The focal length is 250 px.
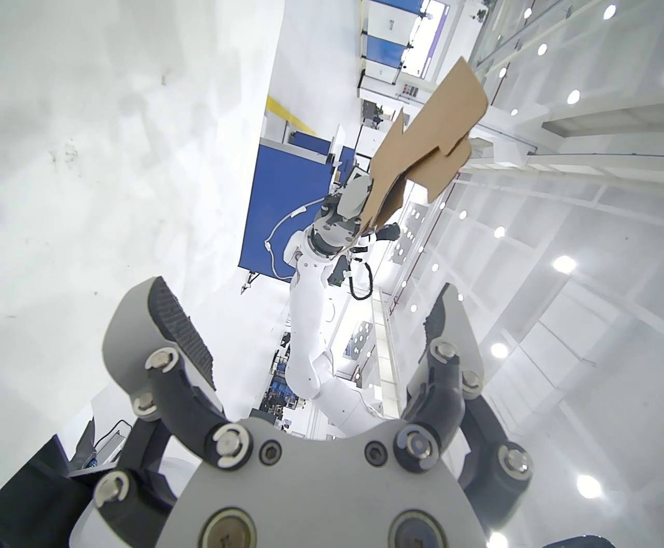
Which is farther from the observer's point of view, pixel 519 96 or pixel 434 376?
pixel 519 96

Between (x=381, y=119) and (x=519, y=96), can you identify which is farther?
(x=381, y=119)

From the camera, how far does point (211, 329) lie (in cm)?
262.1

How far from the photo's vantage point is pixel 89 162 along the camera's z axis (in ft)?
0.670

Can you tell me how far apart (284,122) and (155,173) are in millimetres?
2718

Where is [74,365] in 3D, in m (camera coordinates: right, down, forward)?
(-0.269, 0.091, 0.250)

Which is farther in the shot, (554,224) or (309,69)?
(554,224)

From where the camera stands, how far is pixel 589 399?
10.993 ft

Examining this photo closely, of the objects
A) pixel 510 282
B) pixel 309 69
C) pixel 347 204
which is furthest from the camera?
pixel 510 282

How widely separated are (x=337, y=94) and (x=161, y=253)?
5.157 m

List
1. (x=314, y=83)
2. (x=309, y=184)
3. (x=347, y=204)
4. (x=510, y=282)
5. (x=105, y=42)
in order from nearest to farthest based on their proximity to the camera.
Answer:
(x=105, y=42) < (x=347, y=204) < (x=309, y=184) < (x=314, y=83) < (x=510, y=282)

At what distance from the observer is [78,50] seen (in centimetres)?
15.9

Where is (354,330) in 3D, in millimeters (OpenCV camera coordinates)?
(981, 1557, 7818)

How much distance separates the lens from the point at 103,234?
0.243 m

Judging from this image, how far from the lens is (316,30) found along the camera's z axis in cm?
244.7

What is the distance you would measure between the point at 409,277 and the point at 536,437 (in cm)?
523.7

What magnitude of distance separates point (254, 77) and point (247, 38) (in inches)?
2.49

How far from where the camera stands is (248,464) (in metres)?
0.056

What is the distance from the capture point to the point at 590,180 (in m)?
3.936

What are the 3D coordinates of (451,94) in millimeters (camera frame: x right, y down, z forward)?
(96, -140, 178)

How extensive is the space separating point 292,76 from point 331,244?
2.723 metres

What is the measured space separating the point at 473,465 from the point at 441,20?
7691 millimetres

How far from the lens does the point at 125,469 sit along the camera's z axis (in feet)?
0.202
